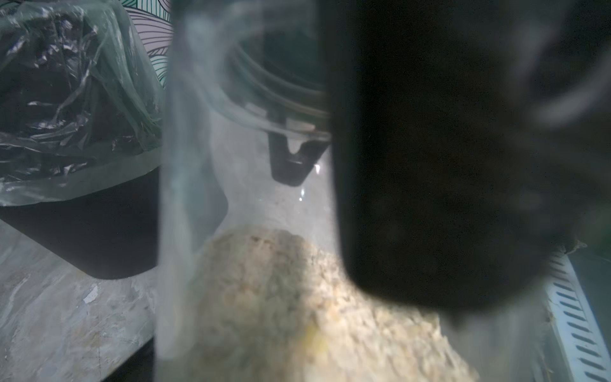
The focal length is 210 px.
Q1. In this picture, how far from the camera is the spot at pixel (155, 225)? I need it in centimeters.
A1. Close to 26.3 centimeters.

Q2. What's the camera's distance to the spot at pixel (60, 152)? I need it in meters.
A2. Its depth is about 0.167 meters.

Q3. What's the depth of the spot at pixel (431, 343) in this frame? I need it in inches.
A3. Approximately 3.2 inches.

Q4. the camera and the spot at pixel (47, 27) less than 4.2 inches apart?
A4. Nope

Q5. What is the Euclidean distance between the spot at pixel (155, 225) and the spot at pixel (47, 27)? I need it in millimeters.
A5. Close to 185 millimeters.

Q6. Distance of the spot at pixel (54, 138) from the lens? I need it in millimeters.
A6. Somewhere near 163 millimeters.

